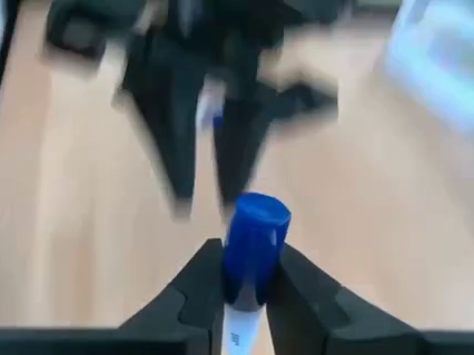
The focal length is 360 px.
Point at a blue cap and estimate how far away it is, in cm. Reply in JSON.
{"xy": [263, 216], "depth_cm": 8.1}
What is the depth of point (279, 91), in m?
0.23
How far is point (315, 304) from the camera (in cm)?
6.8
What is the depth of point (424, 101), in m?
0.51
